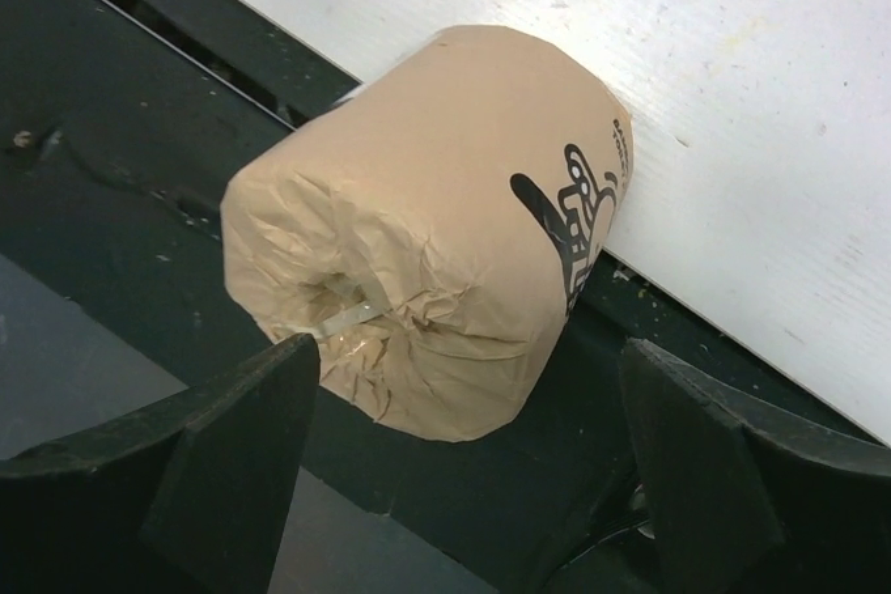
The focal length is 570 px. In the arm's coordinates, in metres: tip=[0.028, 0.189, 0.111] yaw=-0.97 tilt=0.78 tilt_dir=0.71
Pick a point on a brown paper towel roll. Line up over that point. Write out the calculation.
Brown paper towel roll: pixel (424, 211)
Where the gripper would land: (468, 348)
Error right in the picture ≈ -0.008 m
Error up in the picture ≈ 0.036 m
Picture right, in the arm's axes = (cos(yaw), sin(yaw)) = (cos(-0.97), sin(-0.97)) = (0.565, -0.825)
Picture up, in the arm's axes = (-sin(yaw), cos(yaw)) = (0.825, 0.565)
Move = error right × picture right + error up × picture up = -0.008 × (0.565, -0.825) + 0.036 × (0.825, 0.565) = (0.025, 0.027) m
Target = tip + move = (0.028, 0.189) + (0.025, 0.027) = (0.053, 0.216) m
Length of the move = √(0.025² + 0.027²) = 0.037 m
Lined up before moving (within 0.02 m)? 0.037 ≥ 0.02, so no
